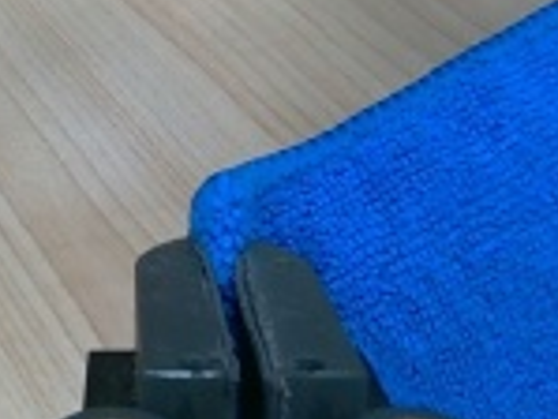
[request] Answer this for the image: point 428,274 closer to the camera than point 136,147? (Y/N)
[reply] Y
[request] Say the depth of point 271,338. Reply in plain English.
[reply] Around 3.4 in.
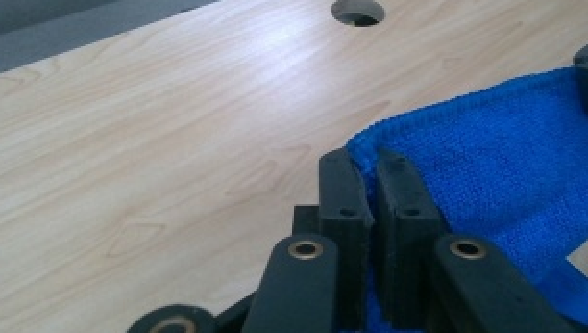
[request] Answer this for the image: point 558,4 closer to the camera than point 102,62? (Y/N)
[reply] N
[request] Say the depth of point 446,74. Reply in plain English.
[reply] Around 12.4 in.
